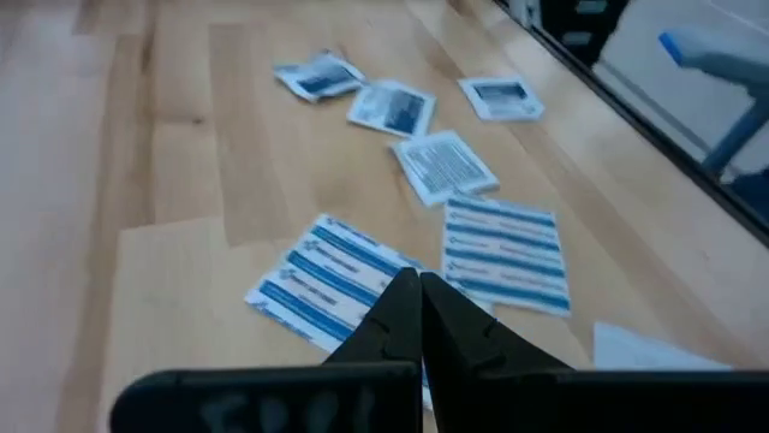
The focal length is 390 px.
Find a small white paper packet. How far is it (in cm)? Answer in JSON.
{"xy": [445, 168], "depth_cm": 22.2}
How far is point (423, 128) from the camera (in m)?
0.244
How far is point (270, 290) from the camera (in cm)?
16.0
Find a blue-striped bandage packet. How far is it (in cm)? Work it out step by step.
Position in the image: (502, 264)
Edge pixels: (443, 240), (563, 265)
Span in the image = sqrt((563 - 443)^2 + (265 - 240)^2) = 123 px
Physical span: about 5.9 cm
Depth = focal length * physical span / span in the image = 390 * 5.9 / 123 = 18.7 cm
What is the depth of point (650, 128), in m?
0.276
